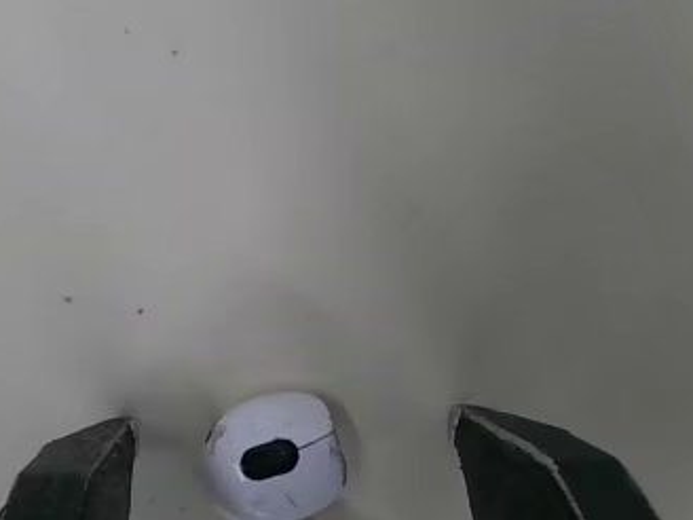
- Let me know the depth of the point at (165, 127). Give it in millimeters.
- ~93 millimeters
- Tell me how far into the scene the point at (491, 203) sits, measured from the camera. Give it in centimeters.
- ~9.7 centimeters
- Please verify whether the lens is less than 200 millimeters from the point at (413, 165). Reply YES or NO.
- YES
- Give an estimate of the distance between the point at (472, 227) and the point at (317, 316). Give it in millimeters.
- ~20 millimeters
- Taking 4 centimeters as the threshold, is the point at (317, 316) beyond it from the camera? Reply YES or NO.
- YES
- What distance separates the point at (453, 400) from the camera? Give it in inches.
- ~4.1 inches
